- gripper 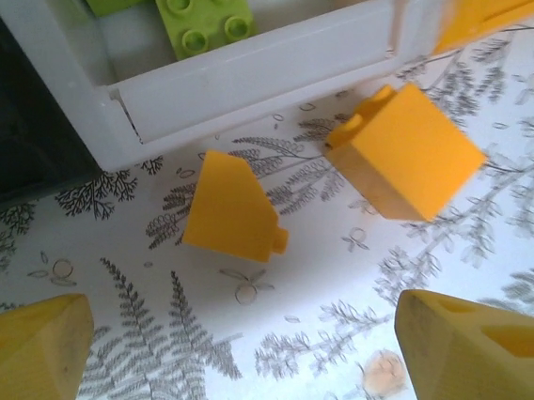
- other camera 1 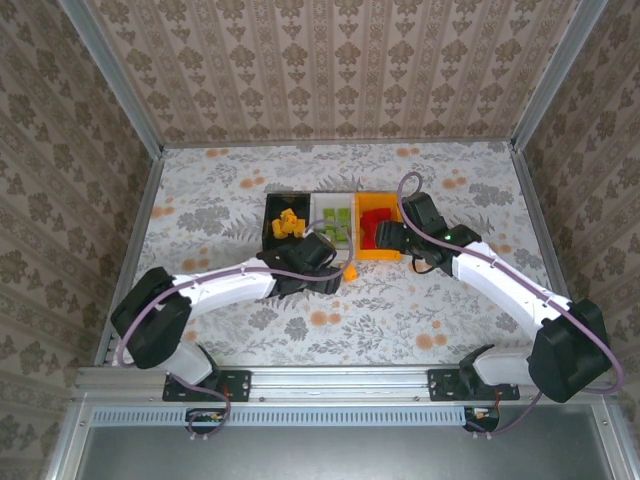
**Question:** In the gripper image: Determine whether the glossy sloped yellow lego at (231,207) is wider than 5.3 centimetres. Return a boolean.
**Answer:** False

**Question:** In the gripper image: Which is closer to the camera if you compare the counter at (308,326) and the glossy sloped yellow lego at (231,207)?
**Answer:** glossy sloped yellow lego

